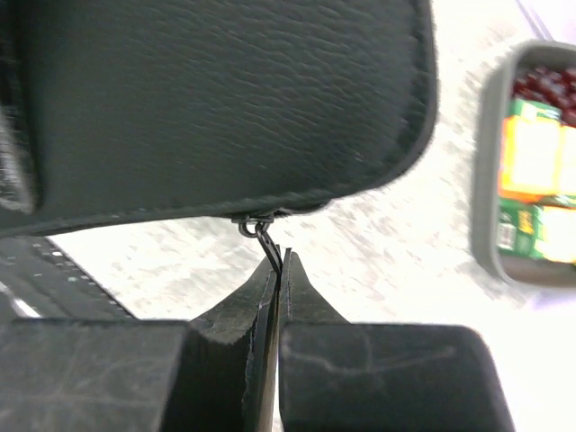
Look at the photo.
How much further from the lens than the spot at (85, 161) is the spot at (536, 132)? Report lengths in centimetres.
Roughly 37.5 centimeters.
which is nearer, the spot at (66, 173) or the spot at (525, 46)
The spot at (66, 173).
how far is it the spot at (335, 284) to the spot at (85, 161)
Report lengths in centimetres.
Roughly 40.9 centimeters.
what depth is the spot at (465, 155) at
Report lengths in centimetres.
Roughly 53.4 centimeters.
